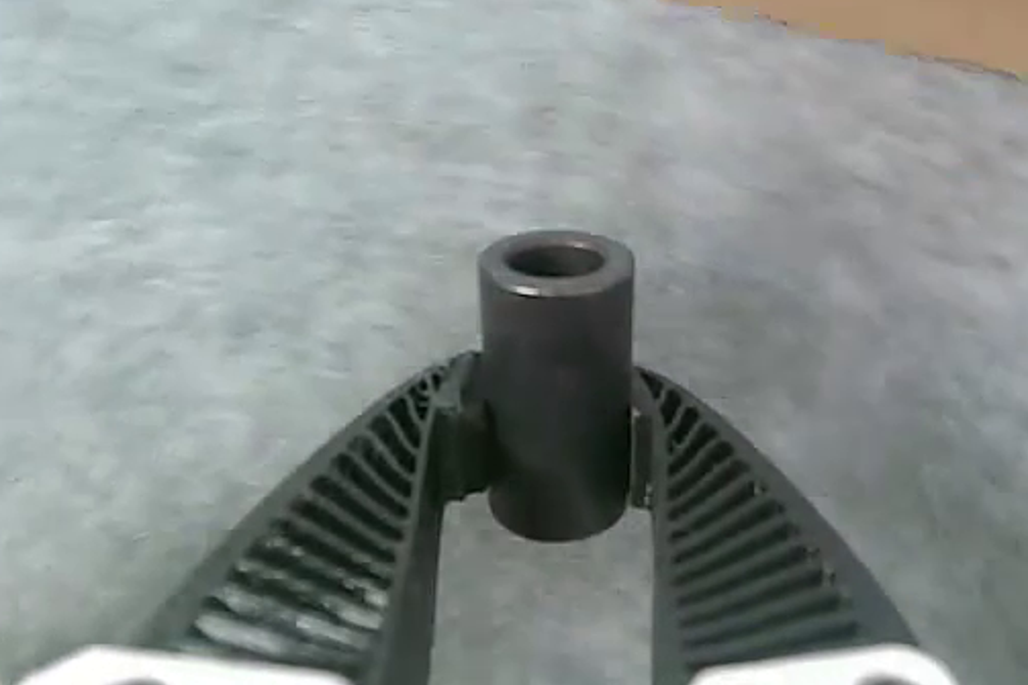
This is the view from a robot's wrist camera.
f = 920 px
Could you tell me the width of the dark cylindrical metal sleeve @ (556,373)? The dark cylindrical metal sleeve @ (556,373): about 2.1 cm.
